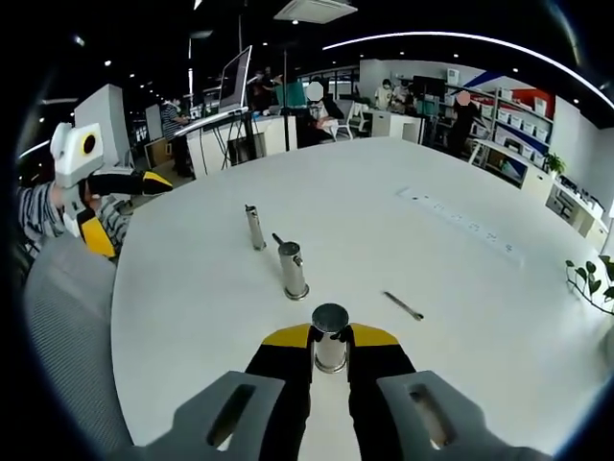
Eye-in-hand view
From the lens, the spot at pixel (444,127) is about 3.766 meters away.
Looking through the camera, the spot at pixel (425,277) is about 0.226 meters away.
Measured from the camera, the spot at pixel (198,294) is 0.208 meters away.
Out of the spot at pixel (283,135) and the spot at pixel (183,379), the one further from the camera is the spot at pixel (283,135).
The spot at pixel (277,190) is at a depth of 0.417 meters.
The range from the camera to the spot at pixel (240,77) is 0.521 meters.
